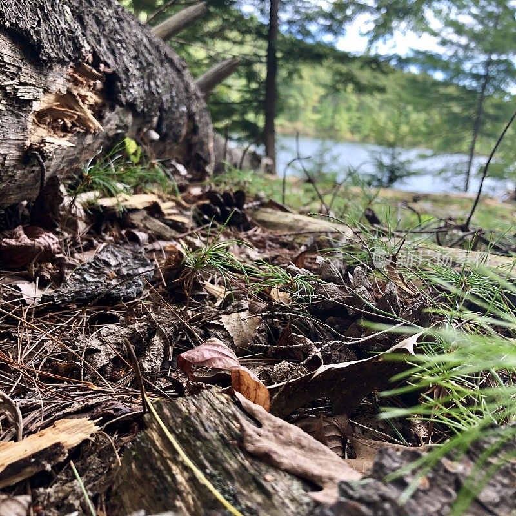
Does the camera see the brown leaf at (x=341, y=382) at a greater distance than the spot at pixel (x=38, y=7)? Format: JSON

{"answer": false}

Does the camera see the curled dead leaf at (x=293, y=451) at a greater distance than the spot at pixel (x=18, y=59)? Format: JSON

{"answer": false}

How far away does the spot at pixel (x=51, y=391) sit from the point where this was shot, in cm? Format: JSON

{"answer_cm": 31}

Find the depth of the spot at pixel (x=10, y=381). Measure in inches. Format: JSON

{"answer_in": 12}

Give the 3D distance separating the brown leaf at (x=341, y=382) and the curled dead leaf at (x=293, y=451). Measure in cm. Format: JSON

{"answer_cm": 5}

